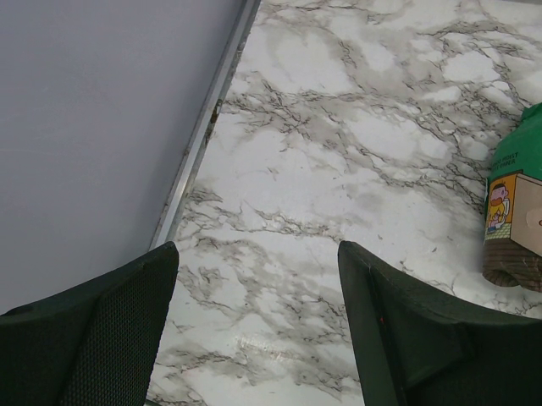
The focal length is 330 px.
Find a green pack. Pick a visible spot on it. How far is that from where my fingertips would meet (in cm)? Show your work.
Where the fingertips would meet: pixel (258, 248), depth ~ 14.9 cm
Green pack: pixel (512, 240), depth ~ 26.9 cm
Forward = object depth - fingertip depth = 26.9 - 14.9 = 12.0 cm
Right of the fingertips ~ 20.2 cm
Down from the fingertips ~ 0.9 cm
Straight-line distance = sqrt(forward**2 + right**2 + down**2) = sqrt(12.0**2 + 20.2**2 + 0.9**2) = 23.5 cm
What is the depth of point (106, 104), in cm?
26.9
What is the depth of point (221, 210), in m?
0.378
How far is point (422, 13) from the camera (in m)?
0.389
